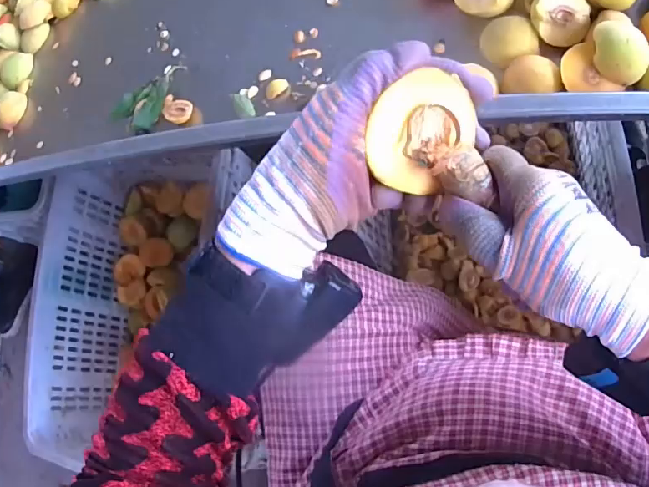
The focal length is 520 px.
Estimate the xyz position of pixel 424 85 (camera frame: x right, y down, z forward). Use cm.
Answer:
(5.1, -8.4, 25.9)

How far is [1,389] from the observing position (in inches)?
43.13

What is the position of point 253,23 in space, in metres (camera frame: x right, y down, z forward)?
(-0.090, -0.259, 0.571)

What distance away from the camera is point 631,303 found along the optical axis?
0.703 feet

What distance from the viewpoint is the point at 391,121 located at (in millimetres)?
258

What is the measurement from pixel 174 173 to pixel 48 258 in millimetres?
267

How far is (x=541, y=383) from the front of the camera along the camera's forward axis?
339 mm

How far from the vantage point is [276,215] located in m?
0.266

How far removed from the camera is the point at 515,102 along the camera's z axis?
0.392 metres

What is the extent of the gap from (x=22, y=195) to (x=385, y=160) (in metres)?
0.819

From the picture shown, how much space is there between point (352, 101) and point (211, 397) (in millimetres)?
172

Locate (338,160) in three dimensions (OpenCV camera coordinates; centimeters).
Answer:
(0.6, -4.2, 25.6)

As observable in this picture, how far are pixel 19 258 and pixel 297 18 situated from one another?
97.6 centimetres

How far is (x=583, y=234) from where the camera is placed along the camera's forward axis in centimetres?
23.0

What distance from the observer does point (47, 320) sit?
773 mm

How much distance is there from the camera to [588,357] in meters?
0.272
